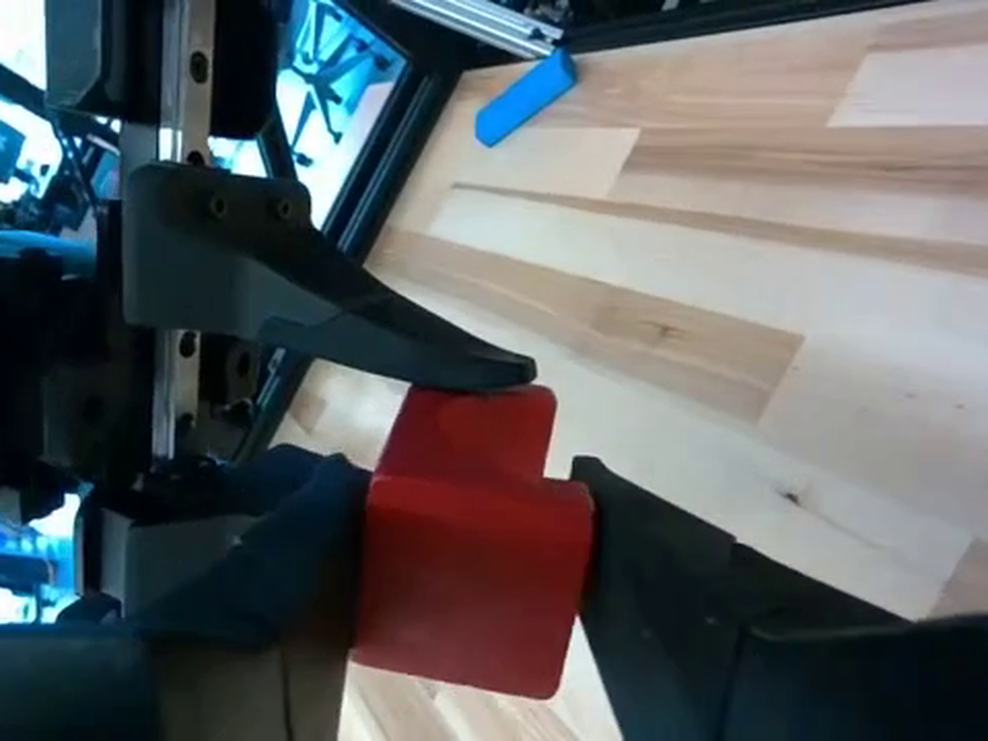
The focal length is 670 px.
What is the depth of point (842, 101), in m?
0.269
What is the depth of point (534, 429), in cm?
11.3
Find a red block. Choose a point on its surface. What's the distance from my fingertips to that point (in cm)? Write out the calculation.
Where the fingertips would meet: at (459, 494), depth ≈ 11.0 cm
Red block: at (476, 527), depth ≈ 8.7 cm
Forward = object depth − fingertip depth = 8.7 − 11.0 = -2.3 cm
Right of the fingertips ≈ 0.0 cm
Down from the fingertips ≈ 0.0 cm
Straight-line distance = √(forward² + right² + down²) = √((-2.3)² + 0.0² + 0.0²) = 2.3 cm
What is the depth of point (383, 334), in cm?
12.5
